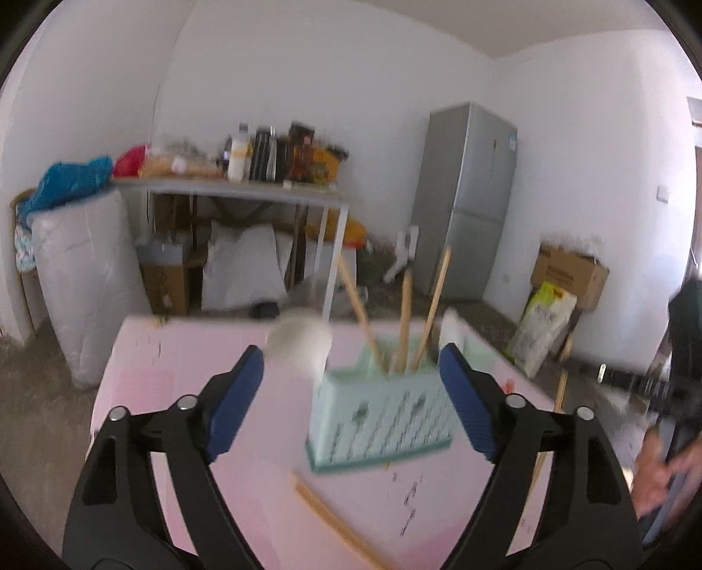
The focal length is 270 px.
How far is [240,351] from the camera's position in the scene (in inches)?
15.26

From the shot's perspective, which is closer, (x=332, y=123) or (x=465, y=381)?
(x=465, y=381)

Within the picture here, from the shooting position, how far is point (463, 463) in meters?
0.254

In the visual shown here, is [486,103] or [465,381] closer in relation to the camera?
[465,381]

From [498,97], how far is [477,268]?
1.807 meters

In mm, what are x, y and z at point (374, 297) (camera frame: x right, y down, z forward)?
(157, 136, 1936)

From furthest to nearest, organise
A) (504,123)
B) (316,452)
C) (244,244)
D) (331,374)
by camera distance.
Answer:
1. (504,123)
2. (244,244)
3. (316,452)
4. (331,374)

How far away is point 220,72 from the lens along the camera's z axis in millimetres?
1544

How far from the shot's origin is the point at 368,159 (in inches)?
83.10

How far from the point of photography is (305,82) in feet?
5.760

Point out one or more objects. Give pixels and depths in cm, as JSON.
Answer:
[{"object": "green basket", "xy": [382, 417], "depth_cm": 21.6}]

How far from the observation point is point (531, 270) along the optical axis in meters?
1.774

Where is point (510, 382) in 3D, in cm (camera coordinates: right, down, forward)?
(30.6, 20.1, 43.3)

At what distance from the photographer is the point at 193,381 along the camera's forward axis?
29.8 cm

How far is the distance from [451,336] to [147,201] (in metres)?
1.953

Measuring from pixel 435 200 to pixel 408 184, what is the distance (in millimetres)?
375

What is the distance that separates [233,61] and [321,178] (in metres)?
1.600

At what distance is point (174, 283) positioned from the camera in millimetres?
1077
